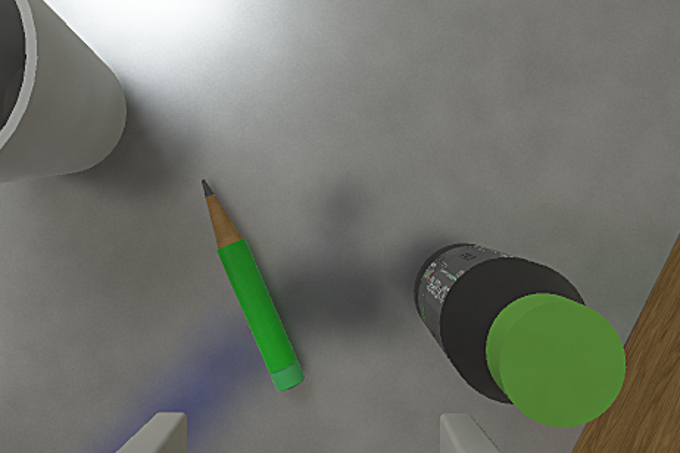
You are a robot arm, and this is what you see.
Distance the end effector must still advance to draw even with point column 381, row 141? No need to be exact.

About 8 centimetres.

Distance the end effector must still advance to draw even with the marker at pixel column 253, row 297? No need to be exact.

About 7 centimetres.

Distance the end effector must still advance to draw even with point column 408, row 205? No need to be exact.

About 8 centimetres.

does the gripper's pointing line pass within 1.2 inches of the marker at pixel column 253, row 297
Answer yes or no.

no

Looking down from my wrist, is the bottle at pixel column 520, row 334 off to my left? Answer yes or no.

no

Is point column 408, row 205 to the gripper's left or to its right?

Pretty sure it's right.

